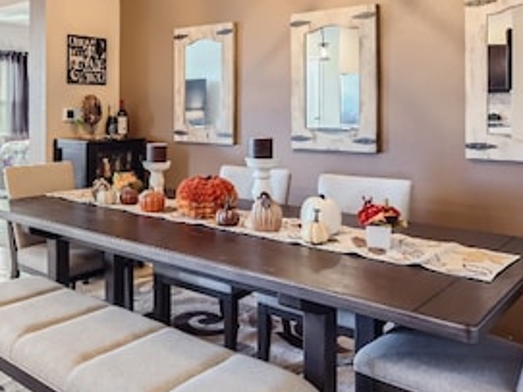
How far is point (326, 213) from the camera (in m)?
2.070
